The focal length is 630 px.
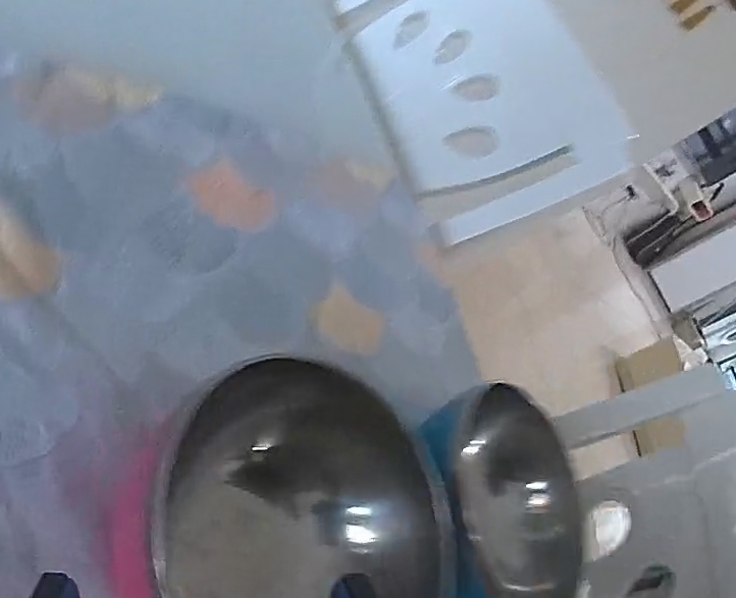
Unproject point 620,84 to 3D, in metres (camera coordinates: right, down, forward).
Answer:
(0.550, -0.465, 1.198)

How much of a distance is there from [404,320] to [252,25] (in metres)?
0.265

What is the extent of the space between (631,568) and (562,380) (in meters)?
2.363

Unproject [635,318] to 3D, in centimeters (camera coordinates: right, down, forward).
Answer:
(193.6, 5.2, 421.7)

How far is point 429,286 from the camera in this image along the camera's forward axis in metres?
0.433

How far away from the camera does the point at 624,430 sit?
1.464ft

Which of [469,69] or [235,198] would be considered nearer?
[235,198]

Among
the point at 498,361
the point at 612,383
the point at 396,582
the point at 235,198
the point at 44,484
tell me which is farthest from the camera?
the point at 612,383

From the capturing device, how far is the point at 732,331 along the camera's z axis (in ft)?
15.383

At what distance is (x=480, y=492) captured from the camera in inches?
11.94

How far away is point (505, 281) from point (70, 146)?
252.4cm

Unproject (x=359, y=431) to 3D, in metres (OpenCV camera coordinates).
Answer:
(-0.003, 0.046, 0.215)

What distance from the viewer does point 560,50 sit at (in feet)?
1.816

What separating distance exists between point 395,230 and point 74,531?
12.10 inches

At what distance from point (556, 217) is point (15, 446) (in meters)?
0.470

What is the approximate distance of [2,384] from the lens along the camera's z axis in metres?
0.186

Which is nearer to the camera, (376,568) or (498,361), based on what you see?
(376,568)

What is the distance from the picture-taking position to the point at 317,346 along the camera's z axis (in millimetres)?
316

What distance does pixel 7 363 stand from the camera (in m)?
0.191

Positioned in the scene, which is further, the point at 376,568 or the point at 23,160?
the point at 23,160

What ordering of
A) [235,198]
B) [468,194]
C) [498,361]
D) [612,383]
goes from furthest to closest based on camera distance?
[612,383]
[498,361]
[468,194]
[235,198]

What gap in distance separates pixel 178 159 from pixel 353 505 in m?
0.200

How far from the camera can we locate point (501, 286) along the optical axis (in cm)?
262.3
